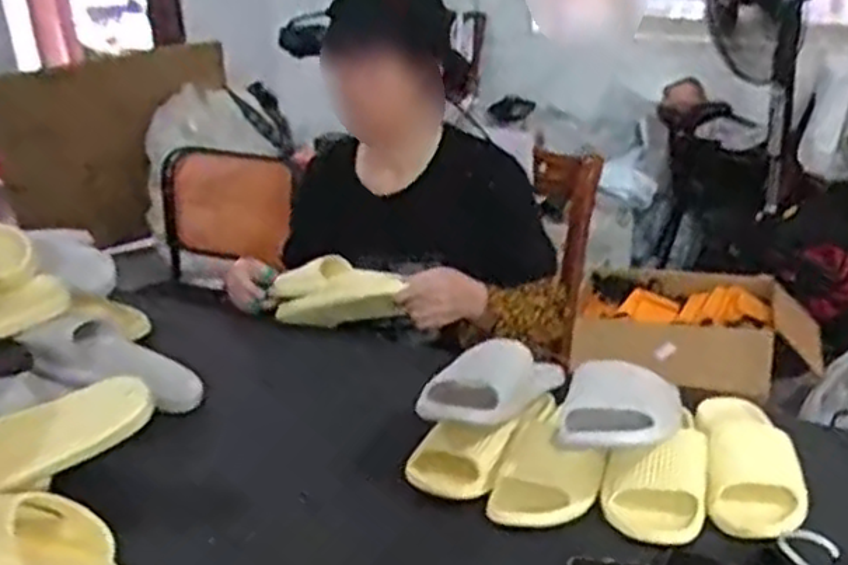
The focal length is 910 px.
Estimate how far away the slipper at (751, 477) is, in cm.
101.3
